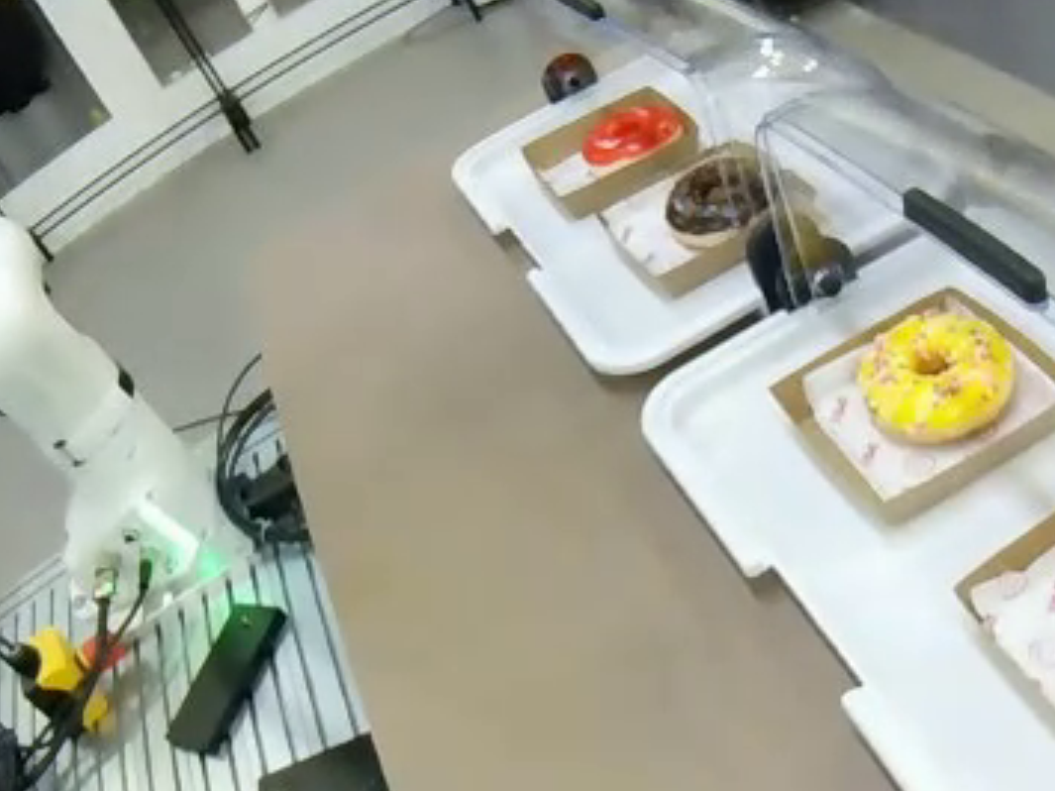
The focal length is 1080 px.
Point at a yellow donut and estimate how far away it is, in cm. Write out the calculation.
Position in the image: (934, 373)
Opposite edges: (865, 400), (1012, 351)
Apparent size = sqrt((1012 - 865)**2 + (400 - 351)**2) = 155 px
Real size ~ 9.5 cm
Distance = focal length * real size / apparent size = 1080 * 9.5 / 155 = 66.2 cm
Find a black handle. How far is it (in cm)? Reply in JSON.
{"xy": [940, 218], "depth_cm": 43.9}
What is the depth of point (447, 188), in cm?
105.0
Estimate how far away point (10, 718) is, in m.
0.981
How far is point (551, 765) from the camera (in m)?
0.584
